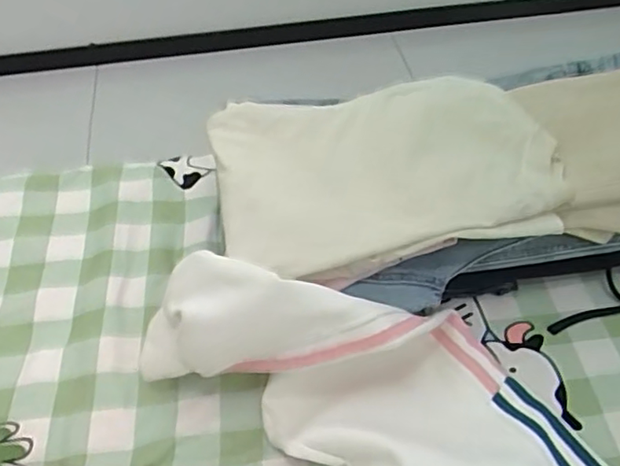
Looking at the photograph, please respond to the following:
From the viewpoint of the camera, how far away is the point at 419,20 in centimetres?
183.6

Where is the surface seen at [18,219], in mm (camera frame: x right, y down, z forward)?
(-341, -16, 733)

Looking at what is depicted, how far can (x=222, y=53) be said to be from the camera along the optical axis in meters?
1.770

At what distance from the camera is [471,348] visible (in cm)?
59.6

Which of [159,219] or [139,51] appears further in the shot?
[139,51]

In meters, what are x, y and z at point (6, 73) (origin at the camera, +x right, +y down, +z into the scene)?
(-0.812, -0.426, 1.676)

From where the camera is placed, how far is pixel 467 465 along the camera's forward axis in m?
0.521

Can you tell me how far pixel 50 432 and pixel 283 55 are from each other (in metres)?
1.436

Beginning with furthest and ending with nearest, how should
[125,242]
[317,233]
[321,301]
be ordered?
[125,242], [317,233], [321,301]

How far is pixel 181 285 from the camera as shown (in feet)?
1.780

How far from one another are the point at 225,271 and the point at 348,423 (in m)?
0.165

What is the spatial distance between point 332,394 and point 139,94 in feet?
4.623

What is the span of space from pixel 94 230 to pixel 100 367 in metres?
0.185

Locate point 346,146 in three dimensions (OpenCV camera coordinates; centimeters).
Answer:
(3.7, -8.7, 63.6)

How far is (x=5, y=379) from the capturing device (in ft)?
1.980

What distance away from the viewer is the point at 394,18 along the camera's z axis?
1820mm

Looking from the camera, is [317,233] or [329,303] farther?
[317,233]

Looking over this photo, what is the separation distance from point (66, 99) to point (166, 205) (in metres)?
1.183

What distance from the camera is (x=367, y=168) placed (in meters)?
0.619

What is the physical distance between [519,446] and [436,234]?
0.637 ft

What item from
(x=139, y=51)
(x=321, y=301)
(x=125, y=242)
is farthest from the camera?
(x=139, y=51)

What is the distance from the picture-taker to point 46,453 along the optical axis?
0.554 metres

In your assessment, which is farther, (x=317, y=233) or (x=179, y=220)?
(x=179, y=220)
